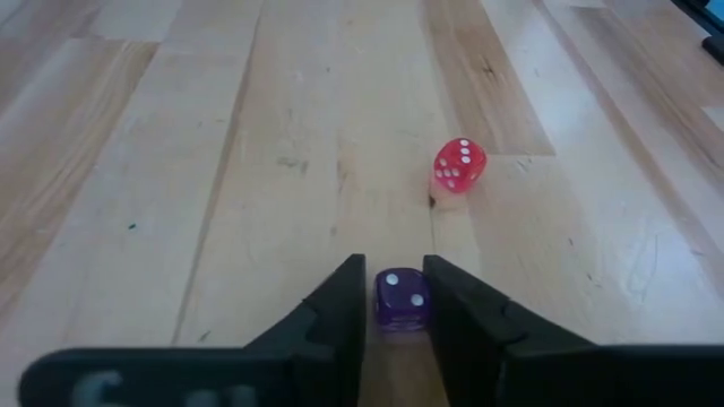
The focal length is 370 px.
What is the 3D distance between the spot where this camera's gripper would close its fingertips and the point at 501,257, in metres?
0.037

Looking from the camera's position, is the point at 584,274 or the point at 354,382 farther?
the point at 584,274

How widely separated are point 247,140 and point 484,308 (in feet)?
0.355

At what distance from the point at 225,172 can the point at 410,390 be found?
94 millimetres

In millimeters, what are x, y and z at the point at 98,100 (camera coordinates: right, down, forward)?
(-109, -44, 149)

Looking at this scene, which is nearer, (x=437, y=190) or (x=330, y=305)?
(x=330, y=305)

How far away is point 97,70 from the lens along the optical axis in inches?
6.27

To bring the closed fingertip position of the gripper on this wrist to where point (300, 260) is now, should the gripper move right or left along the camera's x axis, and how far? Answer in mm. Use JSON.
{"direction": "left", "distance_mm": 30}

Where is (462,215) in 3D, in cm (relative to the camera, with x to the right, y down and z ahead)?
(3.4, 0.3, 12.9)

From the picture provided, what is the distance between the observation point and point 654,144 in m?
0.159

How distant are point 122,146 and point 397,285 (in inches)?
4.48

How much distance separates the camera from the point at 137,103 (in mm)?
149

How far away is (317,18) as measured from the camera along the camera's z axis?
198 millimetres

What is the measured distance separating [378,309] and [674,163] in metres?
0.146

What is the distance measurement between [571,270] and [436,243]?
0.045 meters

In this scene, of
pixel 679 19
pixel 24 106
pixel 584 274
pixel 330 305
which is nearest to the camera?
pixel 330 305

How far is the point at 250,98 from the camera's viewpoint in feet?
0.511

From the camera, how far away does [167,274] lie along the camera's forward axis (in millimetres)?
108

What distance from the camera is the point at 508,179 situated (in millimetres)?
140

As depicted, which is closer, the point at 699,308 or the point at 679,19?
the point at 699,308

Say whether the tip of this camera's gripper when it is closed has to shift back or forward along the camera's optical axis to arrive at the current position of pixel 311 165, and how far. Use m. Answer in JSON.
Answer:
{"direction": "forward", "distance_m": 0.027}

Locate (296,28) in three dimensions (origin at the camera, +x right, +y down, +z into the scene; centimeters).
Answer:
(-3.5, -9.3, 19.1)

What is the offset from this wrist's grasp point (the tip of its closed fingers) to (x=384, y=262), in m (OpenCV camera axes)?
(-0.004, -0.002, 0.006)

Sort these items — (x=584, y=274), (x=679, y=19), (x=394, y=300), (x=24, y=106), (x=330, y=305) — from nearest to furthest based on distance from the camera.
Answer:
(x=330, y=305)
(x=394, y=300)
(x=584, y=274)
(x=24, y=106)
(x=679, y=19)

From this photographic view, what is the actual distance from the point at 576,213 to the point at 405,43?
118 mm

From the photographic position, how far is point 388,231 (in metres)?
0.122

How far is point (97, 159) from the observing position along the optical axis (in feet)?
0.428
